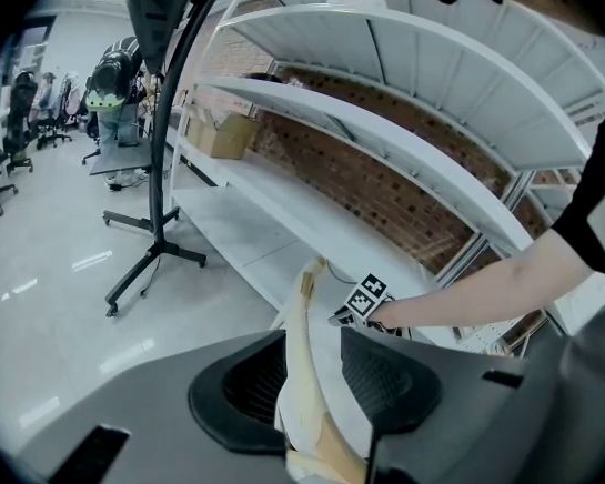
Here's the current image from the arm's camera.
farther item, the black stand at (x=158, y=225) vs point (x=423, y=331): black stand at (x=158, y=225)
distance from camera to point (x=335, y=366) (centimetres): 69
sensor-to-point (x=223, y=299) distance (centimetres): 89
line length point (x=223, y=299) to the black stand at (x=158, y=225) (centimetres): 55
which farther point (x=325, y=331) vs point (x=364, y=160): point (x=364, y=160)
